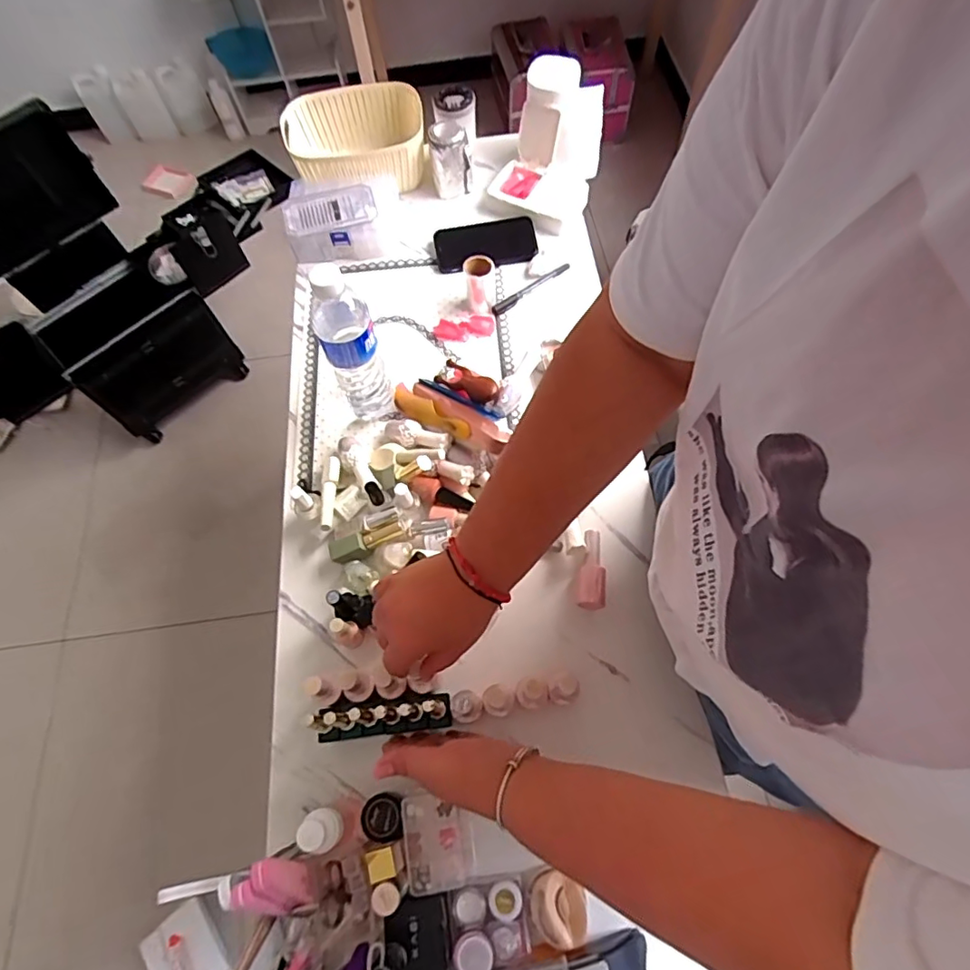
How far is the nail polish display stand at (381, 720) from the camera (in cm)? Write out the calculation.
Endpoints: (309, 722), (450, 707)
Real span: about 13.5 cm
Span in the image = sqrt((450 - 309)^2 + (722 - 707)^2) = 142 px
Focal length: about 560 px
Depth = focal length * real span / span in the image = 560 * 13.5 / 142 = 53.2 cm
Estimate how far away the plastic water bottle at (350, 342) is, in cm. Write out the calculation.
Endpoints: (321, 264), (373, 420)
Real span: about 19.0 cm
Span in the image = sqrt((373 - 321)^2 + (420 - 264)^2) = 164 px
Depth = focal length * real span / span in the image = 560 * 19.0 / 164 = 64.9 cm
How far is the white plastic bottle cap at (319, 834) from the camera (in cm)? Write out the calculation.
Endpoints: (319, 807), (319, 855)
Real span: about 4.0 cm
Span in the image = 855 - 807 = 48 px
Depth = focal length * real span / span in the image = 560 * 4.0 / 48 = 46.7 cm
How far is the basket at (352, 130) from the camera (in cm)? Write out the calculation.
Endpoints: (280, 133), (425, 133)
Real span: about 23.2 cm
Span in the image = 425 - 280 = 145 px
Depth = focal length * real span / span in the image = 560 * 23.2 / 145 = 89.6 cm
